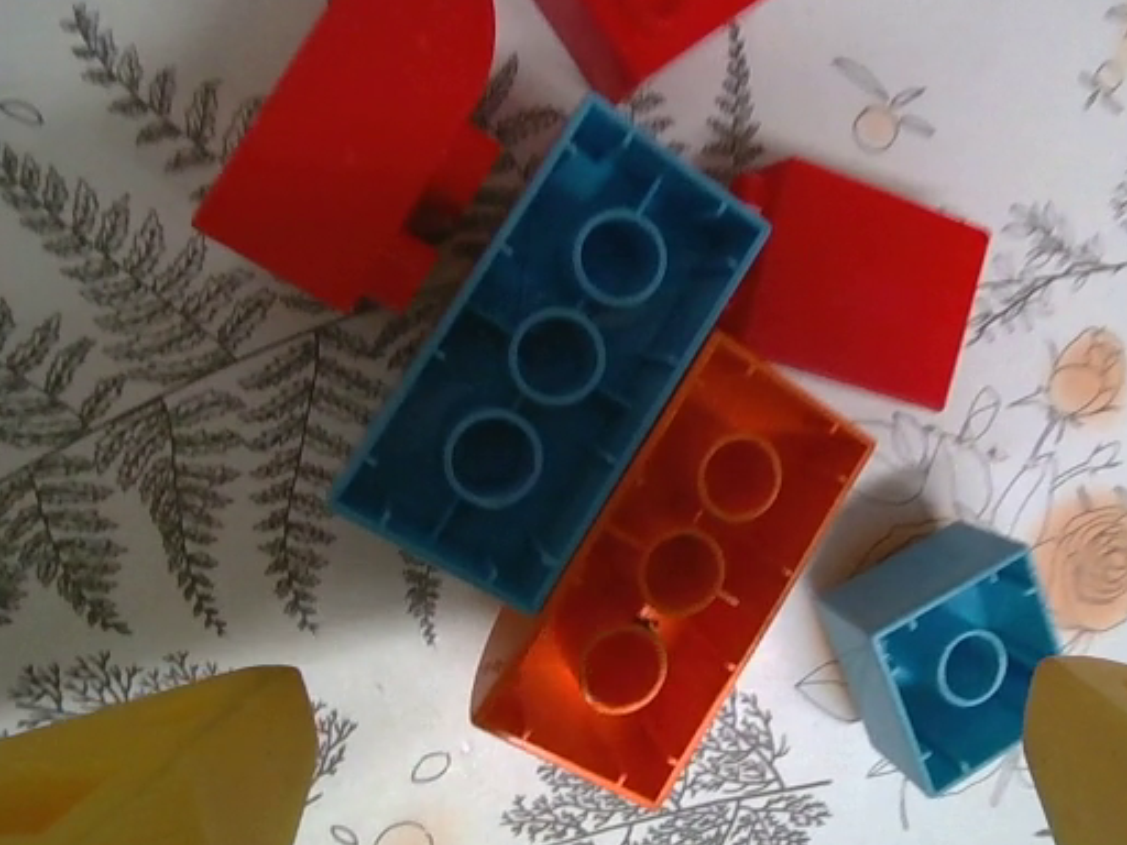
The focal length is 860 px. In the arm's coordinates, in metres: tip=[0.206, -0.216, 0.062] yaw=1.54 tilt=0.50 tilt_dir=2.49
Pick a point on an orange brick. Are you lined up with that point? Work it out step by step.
Orange brick: at (679, 573)
Where the gripper would land: (606, 616)
Gap right in the image ≈ 0.011 m
Gap up in the image ≈ 0.005 m
Image right, in the arm's axes = (cos(yaw), sin(yaw)) = (cos(1.54), sin(1.54)) = (0.031, 1.000)
Image up, in the arm's axes = (-sin(yaw), cos(yaw)) = (-1.000, 0.031)
Move = gap right · image right + gap up · image up = 0.011 · (0.031, 1.000) + 0.005 · (-1.000, 0.031) = (-0.005, 0.011) m
Goal = tip + move = (0.206, -0.216) + (-0.005, 0.011) = (0.201, -0.205) m
Length of the move = √((-0.005)² + 0.011²) = 0.012 m
Lined up (within 0.02 m)? 0.012 < 0.02, so yes
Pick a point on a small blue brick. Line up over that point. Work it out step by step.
Small blue brick: at (941, 661)
Where the gripper would land: (606, 616)
Gap right in the image ≈ 0.054 m
Gap up in the image ≈ -0.013 m
Image right, in the arm's axes = (cos(yaw), sin(yaw)) = (cos(1.54), sin(1.54)) = (0.031, 1.000)
Image up, in the arm's axes = (-sin(yaw), cos(yaw)) = (-1.000, 0.031)
Move = gap right · image right + gap up · image up = 0.054 · (0.031, 1.000) + (-0.013) · (-1.000, 0.031) = (0.015, 0.054) m
Goal = tip + move = (0.206, -0.216) + (0.015, 0.054) = (0.221, -0.162) m
Length of the move = √(0.015² + 0.054²) = 0.056 m
Already lined up (within 0.02 m)? 0.056 ≥ 0.02, so no
